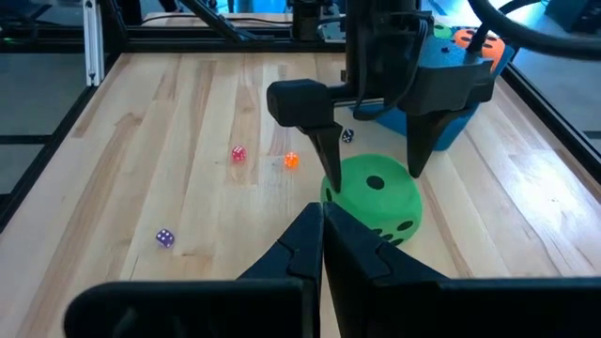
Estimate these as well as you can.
- Would a block dropped immediately to the image-left of the green die at [378, 196] crowd the space between the green die at [378, 196] and the small pink die at [238, 151]?
- yes
- Is the list [the small pink die at [238, 151], the green die at [378, 196]] already sorted by image x from largest to smallest, with x growing rightward?
- no
